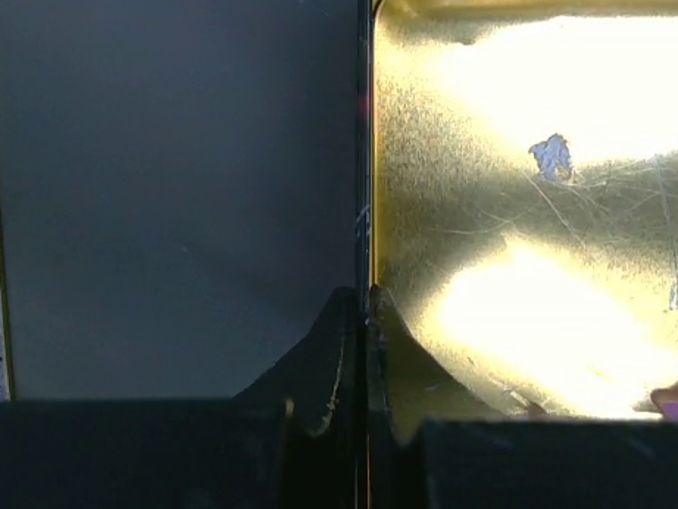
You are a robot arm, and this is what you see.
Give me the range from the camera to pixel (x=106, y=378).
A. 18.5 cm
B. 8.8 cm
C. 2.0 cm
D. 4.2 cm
A.
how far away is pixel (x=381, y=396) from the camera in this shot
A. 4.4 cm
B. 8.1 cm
B.
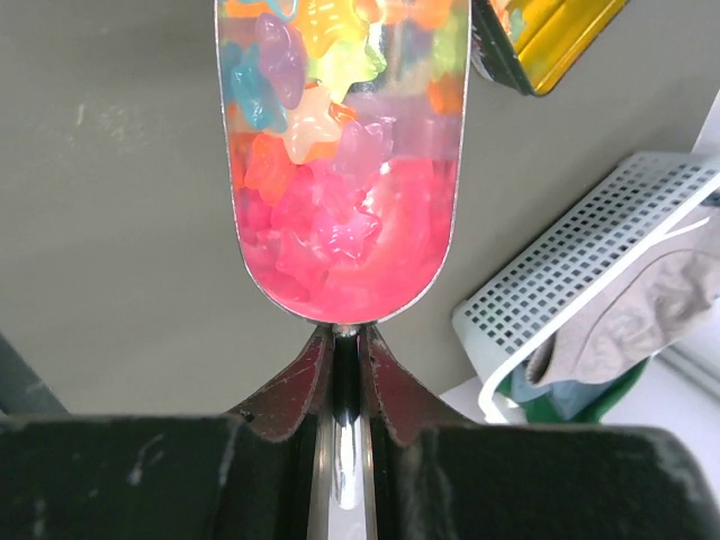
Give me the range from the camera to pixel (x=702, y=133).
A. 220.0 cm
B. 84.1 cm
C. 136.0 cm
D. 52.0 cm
D.
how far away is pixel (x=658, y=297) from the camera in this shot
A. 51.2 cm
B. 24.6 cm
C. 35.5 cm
A.
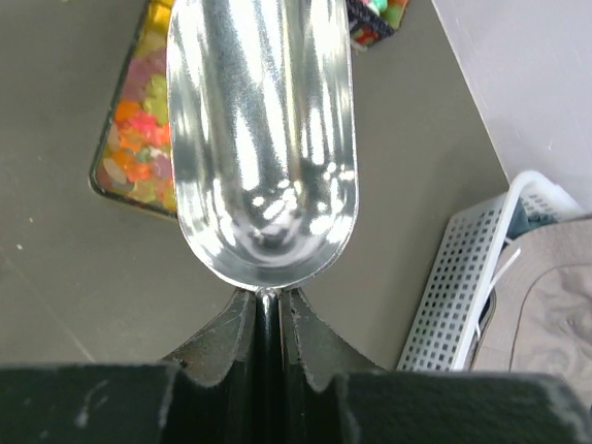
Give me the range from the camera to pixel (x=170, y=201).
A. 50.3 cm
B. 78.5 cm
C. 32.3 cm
C.
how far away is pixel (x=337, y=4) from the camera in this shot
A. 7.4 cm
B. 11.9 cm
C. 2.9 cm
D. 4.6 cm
B.
